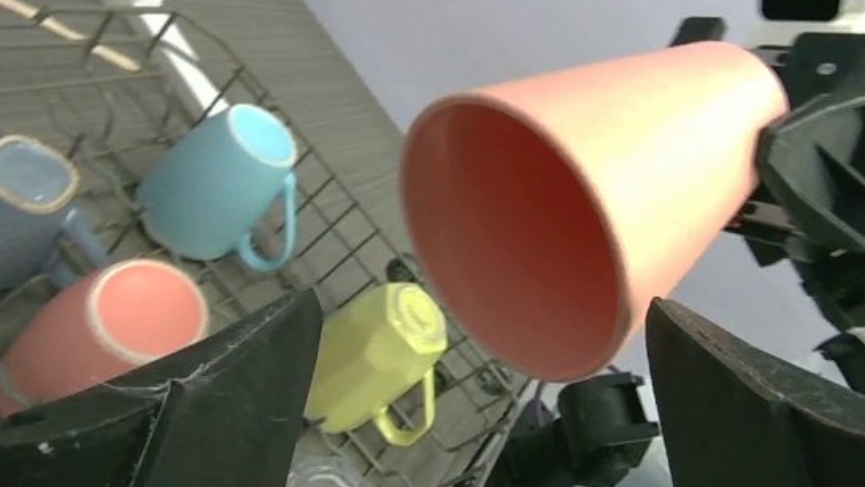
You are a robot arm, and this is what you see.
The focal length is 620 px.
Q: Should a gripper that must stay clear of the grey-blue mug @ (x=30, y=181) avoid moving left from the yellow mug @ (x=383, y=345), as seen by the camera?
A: yes
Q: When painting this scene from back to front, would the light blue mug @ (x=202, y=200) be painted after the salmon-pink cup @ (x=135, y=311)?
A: no
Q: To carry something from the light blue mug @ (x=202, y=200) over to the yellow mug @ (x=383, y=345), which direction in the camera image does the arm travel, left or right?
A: right
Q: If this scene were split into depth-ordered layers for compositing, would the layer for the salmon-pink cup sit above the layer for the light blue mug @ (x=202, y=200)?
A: yes
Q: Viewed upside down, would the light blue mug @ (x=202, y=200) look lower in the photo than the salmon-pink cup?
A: yes
